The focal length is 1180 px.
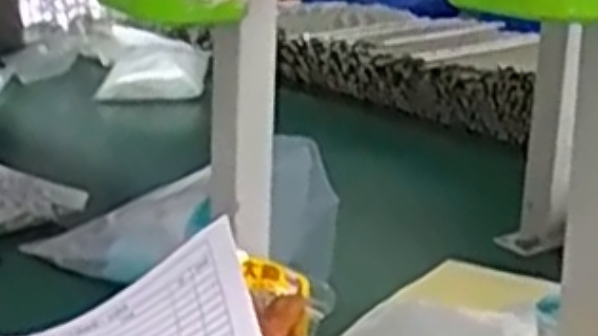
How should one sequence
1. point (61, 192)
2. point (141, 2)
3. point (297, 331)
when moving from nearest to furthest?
point (141, 2) → point (297, 331) → point (61, 192)

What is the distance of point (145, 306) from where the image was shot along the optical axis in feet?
2.598

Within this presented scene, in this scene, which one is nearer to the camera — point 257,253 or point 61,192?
point 257,253

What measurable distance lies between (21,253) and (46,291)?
0.042m

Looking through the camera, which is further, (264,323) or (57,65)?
(57,65)

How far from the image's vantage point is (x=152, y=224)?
2.806ft

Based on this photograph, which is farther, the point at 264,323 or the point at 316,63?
the point at 316,63

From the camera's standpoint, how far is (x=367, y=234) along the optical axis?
127.5 cm

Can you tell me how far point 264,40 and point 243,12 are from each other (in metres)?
0.032

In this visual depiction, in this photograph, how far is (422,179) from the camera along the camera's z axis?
1297 mm

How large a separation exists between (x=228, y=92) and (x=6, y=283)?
0.296 meters

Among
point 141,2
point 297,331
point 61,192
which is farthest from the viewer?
point 61,192

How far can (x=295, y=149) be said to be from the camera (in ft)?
2.850

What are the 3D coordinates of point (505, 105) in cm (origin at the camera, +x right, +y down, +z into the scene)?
(23.8, -7.3, 137.1)

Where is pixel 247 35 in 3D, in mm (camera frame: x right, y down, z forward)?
(-33, -85, 754)

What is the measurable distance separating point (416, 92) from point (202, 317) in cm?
77.2

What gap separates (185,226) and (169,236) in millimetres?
15

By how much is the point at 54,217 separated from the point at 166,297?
31.8 cm

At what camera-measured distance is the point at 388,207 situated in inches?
50.84

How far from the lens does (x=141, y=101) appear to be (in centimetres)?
154.6

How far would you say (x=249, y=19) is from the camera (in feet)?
2.455

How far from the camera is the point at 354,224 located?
1292mm

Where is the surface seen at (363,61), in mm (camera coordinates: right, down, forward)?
(84, -139, 1543)
